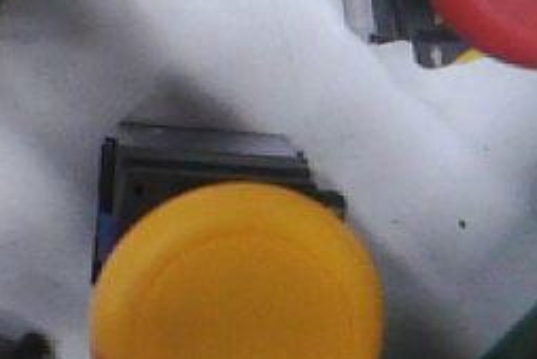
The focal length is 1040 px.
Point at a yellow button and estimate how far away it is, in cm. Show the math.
Location: (236, 300)
Edge pixels: (92, 326), (380, 326)
Span in pixels = 380 − 92 = 288 px
True span ≈ 3.7 cm
Depth = focal length × true span / span in pixels = 1040 × 3.7 / 288 = 13.4 cm
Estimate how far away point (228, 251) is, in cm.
13.1
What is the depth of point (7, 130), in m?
0.197
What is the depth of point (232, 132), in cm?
20.3
